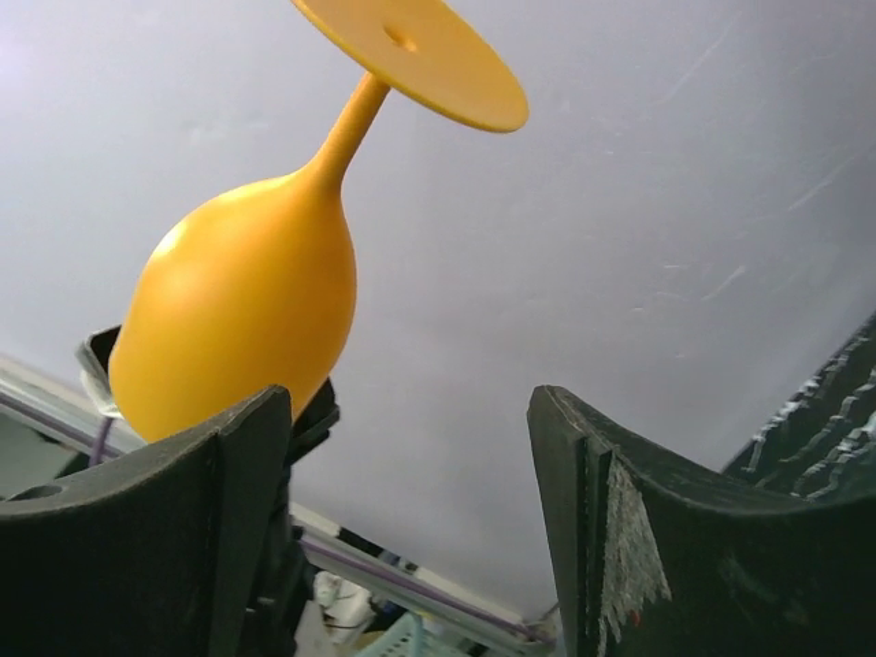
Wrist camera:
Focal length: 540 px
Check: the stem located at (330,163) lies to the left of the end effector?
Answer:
Yep
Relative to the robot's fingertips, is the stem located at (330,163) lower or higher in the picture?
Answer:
In the picture, the stem located at (330,163) appears higher than the robot's fingertips.
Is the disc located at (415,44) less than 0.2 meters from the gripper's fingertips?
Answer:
Yep
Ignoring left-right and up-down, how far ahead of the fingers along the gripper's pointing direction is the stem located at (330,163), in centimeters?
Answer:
6 centimeters from the fingertips.
